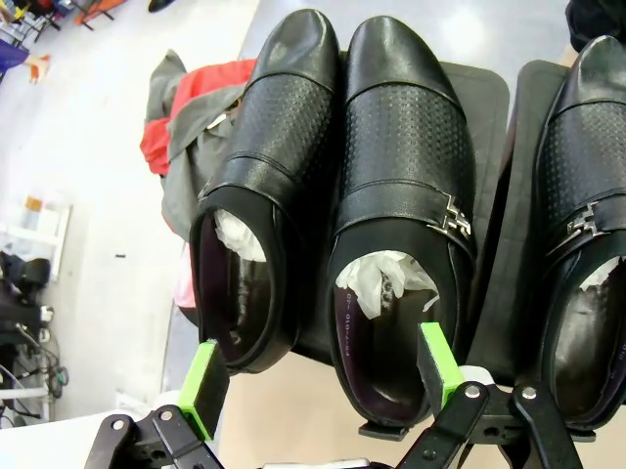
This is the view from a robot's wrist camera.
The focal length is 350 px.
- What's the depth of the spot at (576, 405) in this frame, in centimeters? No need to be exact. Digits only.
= 16
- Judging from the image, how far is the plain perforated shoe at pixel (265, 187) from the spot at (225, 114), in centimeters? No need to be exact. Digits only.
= 39
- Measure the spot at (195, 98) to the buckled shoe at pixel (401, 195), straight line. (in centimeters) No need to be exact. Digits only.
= 50
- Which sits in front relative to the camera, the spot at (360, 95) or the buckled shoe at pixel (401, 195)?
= buckled shoe at pixel (401, 195)
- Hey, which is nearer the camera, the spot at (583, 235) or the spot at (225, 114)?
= spot at (583, 235)
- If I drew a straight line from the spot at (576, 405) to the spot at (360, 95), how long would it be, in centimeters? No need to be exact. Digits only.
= 24
